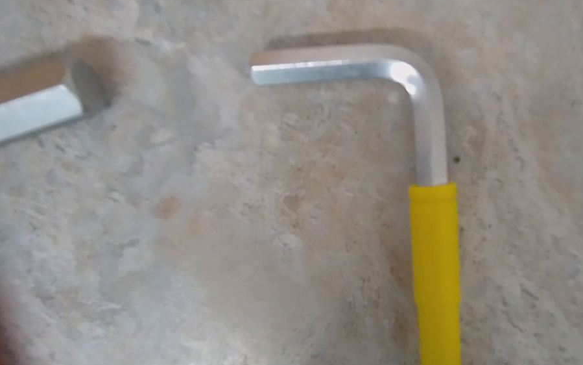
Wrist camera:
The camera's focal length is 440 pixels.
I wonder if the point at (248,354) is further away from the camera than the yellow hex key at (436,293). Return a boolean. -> true
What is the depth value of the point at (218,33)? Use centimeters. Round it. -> 9 centimeters, roughly.
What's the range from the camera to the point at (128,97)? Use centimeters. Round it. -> 10 centimeters from the camera.
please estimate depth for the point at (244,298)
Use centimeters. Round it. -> Roughly 10 centimeters.
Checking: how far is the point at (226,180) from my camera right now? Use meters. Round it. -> 0.10 meters, roughly.
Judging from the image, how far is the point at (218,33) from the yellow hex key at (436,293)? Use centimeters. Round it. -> approx 7 centimeters
